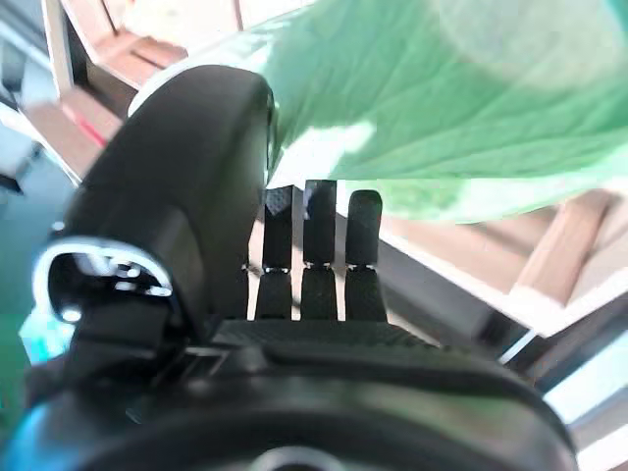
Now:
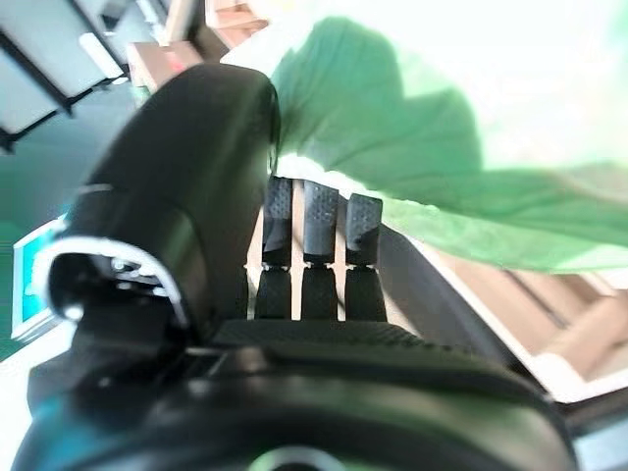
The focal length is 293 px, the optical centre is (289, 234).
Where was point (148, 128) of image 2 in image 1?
on the gripper
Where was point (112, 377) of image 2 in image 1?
on the gripper
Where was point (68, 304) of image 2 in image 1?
on the gripper
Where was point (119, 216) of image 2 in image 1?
on the gripper
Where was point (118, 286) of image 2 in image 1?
on the gripper
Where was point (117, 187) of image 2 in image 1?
on the gripper
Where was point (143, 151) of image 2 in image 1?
on the gripper
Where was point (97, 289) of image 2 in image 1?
on the gripper
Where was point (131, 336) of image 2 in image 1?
on the gripper
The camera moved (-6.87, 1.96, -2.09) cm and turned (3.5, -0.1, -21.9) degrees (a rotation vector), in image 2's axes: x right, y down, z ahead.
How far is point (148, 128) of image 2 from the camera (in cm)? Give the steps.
In image 1: it moves with the camera, so can't triangulate
Depth ≈ 5.9 cm
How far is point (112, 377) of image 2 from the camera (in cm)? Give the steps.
In image 1: it moves with the camera, so can't triangulate
Depth ≈ 5.0 cm
